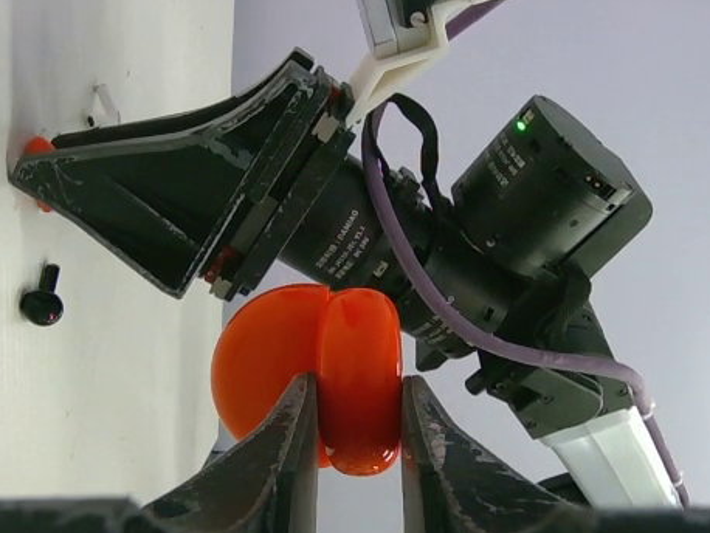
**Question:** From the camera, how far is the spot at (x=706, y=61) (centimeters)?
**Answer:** I'd estimate 84.5 cm.

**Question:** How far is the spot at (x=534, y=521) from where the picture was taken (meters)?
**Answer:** Roughly 0.064 m from the viewpoint.

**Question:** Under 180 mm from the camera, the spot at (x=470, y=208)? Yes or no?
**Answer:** no

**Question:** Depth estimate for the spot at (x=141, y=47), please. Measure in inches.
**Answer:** 15.9 in from the camera.

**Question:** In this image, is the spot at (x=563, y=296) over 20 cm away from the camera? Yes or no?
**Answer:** yes

